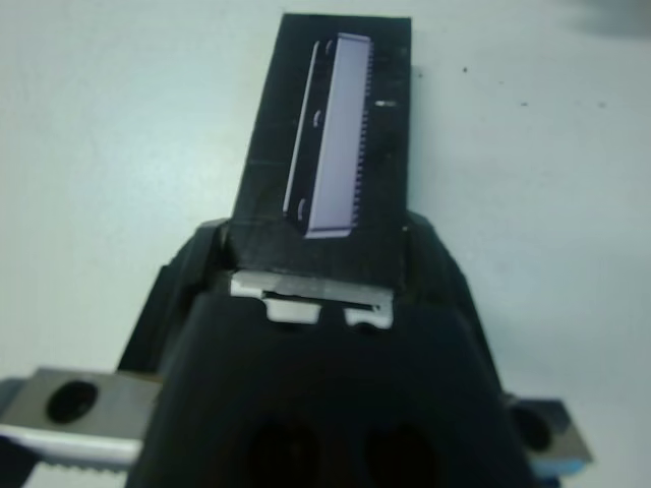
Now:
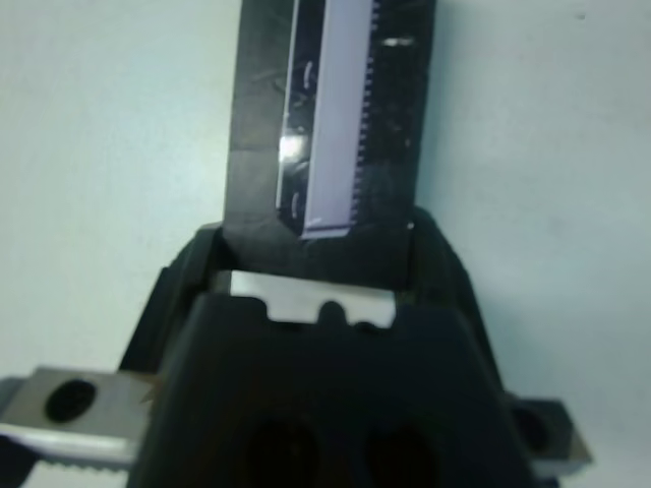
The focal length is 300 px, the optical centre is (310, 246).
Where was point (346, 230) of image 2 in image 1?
moved
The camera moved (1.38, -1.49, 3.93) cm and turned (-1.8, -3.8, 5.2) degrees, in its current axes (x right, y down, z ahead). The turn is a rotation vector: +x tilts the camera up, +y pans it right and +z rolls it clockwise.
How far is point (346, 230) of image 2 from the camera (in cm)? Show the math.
Same point in image 1: it moved, so can't triangulate
Estimated depth ~ 9.1 cm
